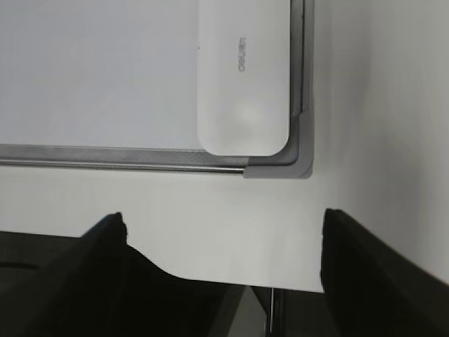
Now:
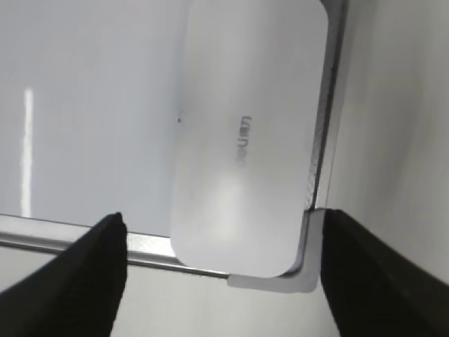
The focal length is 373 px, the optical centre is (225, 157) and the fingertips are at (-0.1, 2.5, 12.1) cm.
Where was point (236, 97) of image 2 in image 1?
[234, 24]
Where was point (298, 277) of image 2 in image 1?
[295, 166]
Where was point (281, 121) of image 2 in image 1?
[267, 37]
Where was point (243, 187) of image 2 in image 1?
[245, 87]
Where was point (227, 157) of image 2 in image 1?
[231, 66]
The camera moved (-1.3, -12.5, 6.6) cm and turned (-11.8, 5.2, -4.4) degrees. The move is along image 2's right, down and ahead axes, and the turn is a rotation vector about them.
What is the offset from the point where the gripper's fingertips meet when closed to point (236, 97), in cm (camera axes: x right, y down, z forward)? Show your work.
Same point in image 1: (234, 24)
Lens distortion: small
Without the rotation = (234, 24) rotated by (11.8, -5.2, 4.4) degrees = (214, -71)
Disparity in y = -71 - 97 = -168 px
Pixels from centre = -71 - 157 = -228 px
Depth = (focal length * move down - pixels from centre * move ahead) / disparity = (373 * (-12.5) - (-228) * 6.6) / (-168) = (-4662.5 - (-1504.8)) / (-168) = -3157.7 / (-168) = 18.8 cm
Right of the camera = (x - centre x) * depth / focal length = (236 - 225) * 18.8 / 373 = 0.6 cm
Down from the camera = (y - centre y) * depth / focal length = (97 - 157) * 18.8 / 373 = -3.0 cm
Offset = (right, down, depth) - fingertips = (0.6, -3.0, 18.8) - (-0.1, 2.5, 12.1) = (0.7, -5.5, 6.7) cm
Between the fingers? no
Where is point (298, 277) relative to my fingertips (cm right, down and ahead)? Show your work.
Same point in image 1: (295, 166)
Lens distortion: small
Without the rotation = (295, 166) rotated by (11.8, -5.2, 4.4) degrees = (263, 93)
Disparity in y = 93 - 277 = -184 px
Pixels from centre = 93 - 157 = -64 px
Depth = (focal length * move down - pixels from centre * move ahead) / disparity = (373 * (-12.5) - (-64) * 6.6) / (-184) = (-4662.5 - (-422.4)) / (-184) = -4240.1 / (-184) = 23.0 cm
Right of the camera = (x - centre x) * depth / focal length = (298 - 225) * 23.0 / 373 = 4.5 cm
Down from the camera = (y - centre y) * depth / focal length = (277 - 157) * 23.0 / 373 = 7.4 cm
Offset = (right, down, depth) - fingertips = (4.5, 7.4, 23.0) - (-0.1, 2.5, 12.1) = (4.6, 4.9, 10.9) cm
Between the fingers? no
